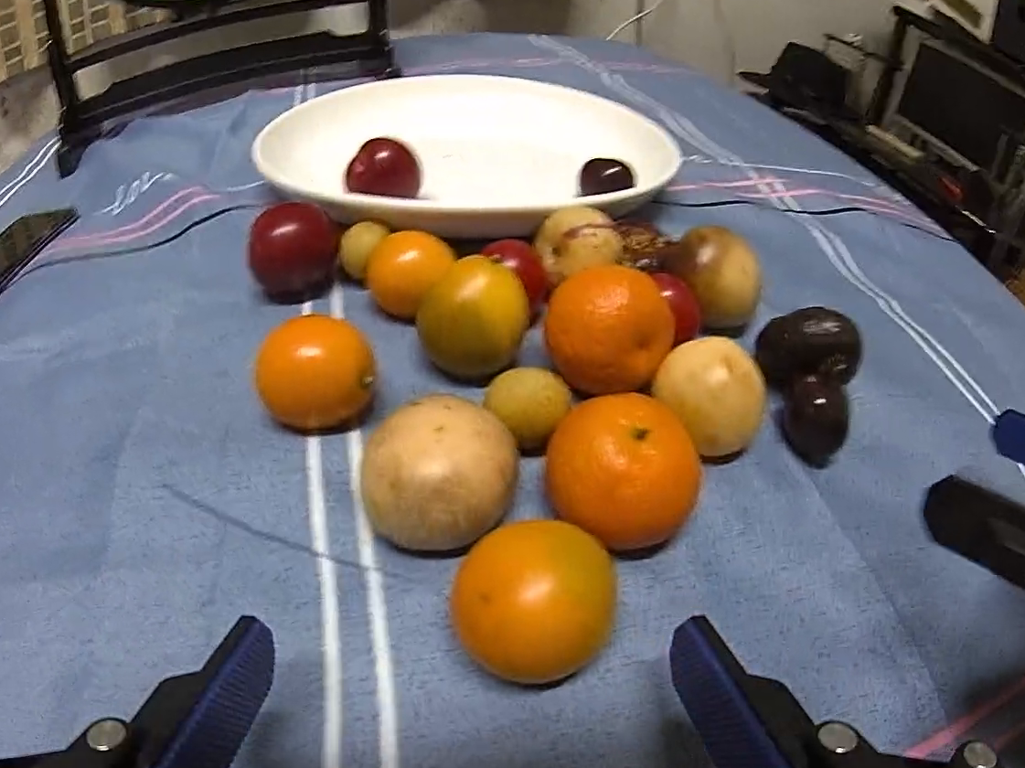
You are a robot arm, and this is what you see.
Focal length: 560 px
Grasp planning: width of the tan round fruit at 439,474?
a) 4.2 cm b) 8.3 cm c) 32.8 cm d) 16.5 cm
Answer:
a
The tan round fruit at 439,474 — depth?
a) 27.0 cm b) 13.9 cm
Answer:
b
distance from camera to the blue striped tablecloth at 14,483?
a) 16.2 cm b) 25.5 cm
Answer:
a
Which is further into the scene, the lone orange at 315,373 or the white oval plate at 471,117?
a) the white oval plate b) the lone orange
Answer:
a
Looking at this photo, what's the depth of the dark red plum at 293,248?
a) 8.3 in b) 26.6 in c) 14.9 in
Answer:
a
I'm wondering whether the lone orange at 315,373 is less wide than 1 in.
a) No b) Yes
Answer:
a
